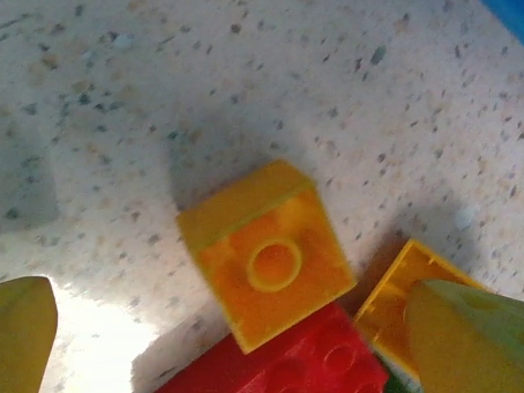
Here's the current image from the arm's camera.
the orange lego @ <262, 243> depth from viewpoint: 103 millimetres
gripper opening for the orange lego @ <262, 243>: 31 millimetres
